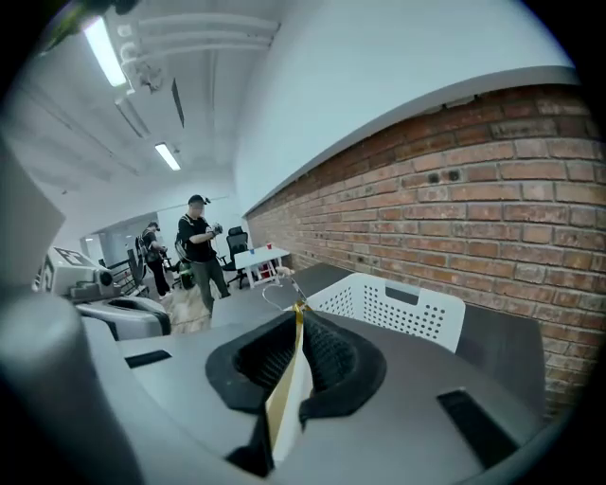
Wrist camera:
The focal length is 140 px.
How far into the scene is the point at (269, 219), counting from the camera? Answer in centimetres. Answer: 211.7 cm
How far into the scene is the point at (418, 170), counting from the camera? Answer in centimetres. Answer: 40.3 cm
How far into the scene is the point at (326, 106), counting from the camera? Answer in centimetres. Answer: 51.9 cm
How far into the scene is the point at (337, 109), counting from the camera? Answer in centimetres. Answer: 47.7 cm
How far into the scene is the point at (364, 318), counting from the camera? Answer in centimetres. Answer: 34.8 cm
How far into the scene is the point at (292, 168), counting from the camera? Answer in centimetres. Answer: 92.3 cm
